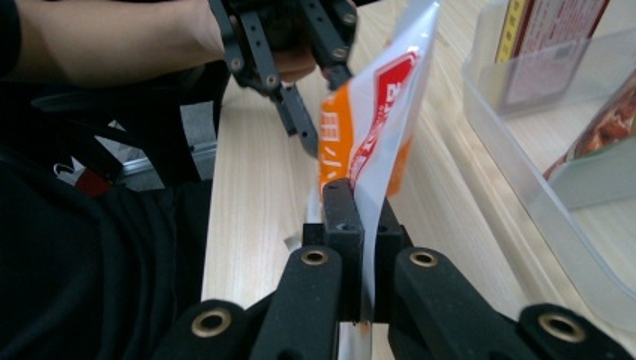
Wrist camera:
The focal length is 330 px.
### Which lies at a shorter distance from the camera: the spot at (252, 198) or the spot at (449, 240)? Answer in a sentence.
Weighing the spot at (252, 198) against the spot at (449, 240) for camera distance, the nearer is the spot at (449, 240).

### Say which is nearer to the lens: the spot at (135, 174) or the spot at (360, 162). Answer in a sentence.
Comparing how far the spot at (135, 174) and the spot at (360, 162) are from the camera, the nearer is the spot at (360, 162).

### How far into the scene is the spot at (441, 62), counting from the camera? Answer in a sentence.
The spot at (441, 62) has a depth from the camera of 0.369m.

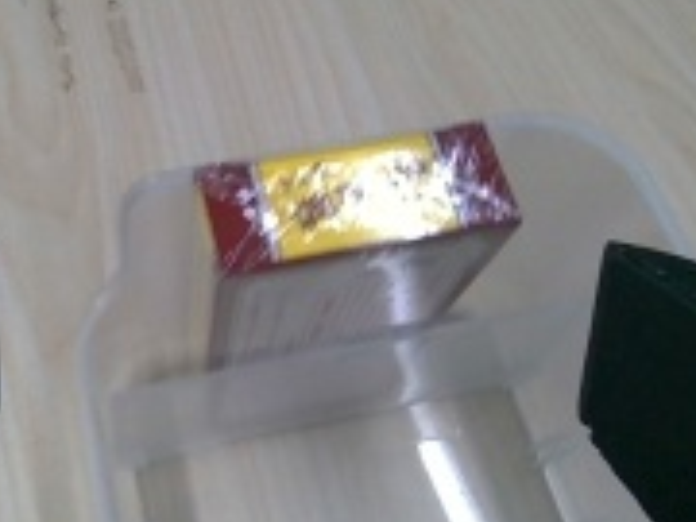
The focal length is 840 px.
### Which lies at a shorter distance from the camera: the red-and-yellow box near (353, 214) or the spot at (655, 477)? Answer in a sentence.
Weighing the red-and-yellow box near (353, 214) against the spot at (655, 477) for camera distance, the nearer is the spot at (655, 477).

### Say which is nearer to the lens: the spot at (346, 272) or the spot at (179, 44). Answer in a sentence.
Comparing how far the spot at (346, 272) and the spot at (179, 44) are from the camera, the nearer is the spot at (346, 272).

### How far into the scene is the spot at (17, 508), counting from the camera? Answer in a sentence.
The spot at (17, 508) has a depth from the camera of 0.238m.

